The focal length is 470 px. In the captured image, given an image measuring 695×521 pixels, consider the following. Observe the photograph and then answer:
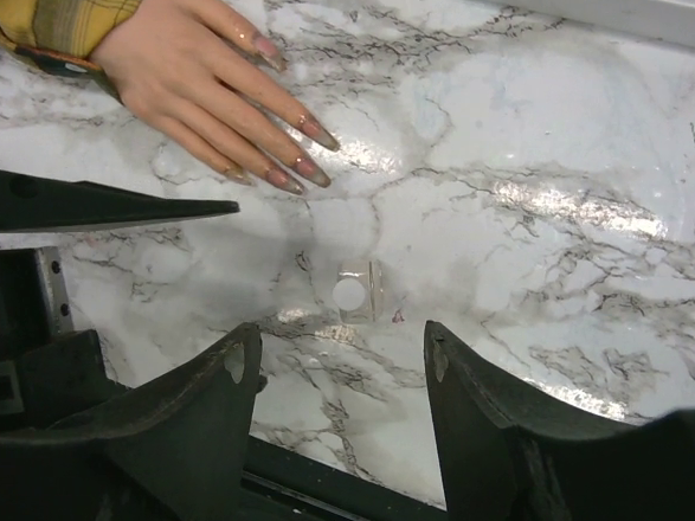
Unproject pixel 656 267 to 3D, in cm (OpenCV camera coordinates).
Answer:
(17.3, 0.4, 25.3)

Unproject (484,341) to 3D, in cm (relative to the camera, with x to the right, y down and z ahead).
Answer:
(8.2, 4.9, 27.5)

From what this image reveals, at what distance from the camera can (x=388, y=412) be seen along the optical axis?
0.290 m

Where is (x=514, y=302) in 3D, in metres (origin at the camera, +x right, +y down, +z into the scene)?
(0.098, 0.025, 0.270)

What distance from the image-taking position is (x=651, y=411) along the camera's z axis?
0.844 feet

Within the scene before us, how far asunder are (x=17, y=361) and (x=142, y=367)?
153mm

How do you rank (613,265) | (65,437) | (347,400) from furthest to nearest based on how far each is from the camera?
(347,400) → (613,265) → (65,437)

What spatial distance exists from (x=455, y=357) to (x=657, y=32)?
0.237 m

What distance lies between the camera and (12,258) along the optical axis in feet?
0.662

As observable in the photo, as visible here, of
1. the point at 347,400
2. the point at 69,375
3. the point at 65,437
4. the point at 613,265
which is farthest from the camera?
the point at 347,400

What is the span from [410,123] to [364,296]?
11.8 cm

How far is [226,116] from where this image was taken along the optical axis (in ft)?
0.903

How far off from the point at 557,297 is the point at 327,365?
14.5 cm

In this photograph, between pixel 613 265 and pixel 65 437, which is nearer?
pixel 65 437

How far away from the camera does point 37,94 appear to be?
1.078ft

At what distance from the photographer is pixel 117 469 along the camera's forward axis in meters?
0.063

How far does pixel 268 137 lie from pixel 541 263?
176 millimetres

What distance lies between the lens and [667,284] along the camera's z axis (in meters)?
0.252

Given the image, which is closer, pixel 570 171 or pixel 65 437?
pixel 65 437

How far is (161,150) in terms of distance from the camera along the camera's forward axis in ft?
1.022

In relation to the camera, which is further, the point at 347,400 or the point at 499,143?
the point at 347,400

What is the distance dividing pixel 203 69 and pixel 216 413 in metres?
0.229

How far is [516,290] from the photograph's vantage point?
0.884 feet
